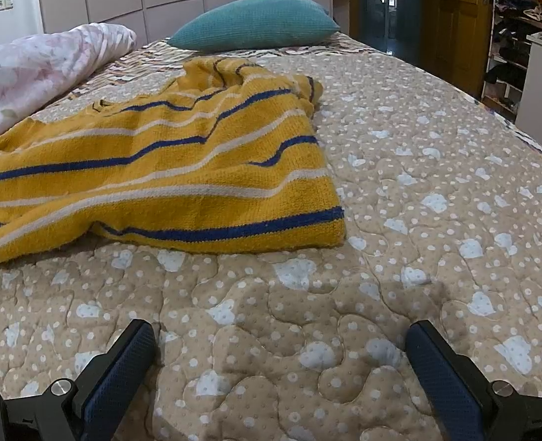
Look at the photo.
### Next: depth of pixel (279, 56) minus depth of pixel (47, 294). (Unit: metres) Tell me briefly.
Close to 0.414 m.

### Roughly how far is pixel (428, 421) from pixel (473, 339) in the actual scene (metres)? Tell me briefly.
approx 0.039 m

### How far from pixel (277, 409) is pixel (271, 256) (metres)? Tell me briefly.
Around 0.068 m, point to point.

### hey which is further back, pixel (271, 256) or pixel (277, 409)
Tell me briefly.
Pixel (271, 256) is more distant.

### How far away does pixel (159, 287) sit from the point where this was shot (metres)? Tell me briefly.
Approximately 0.126 m.

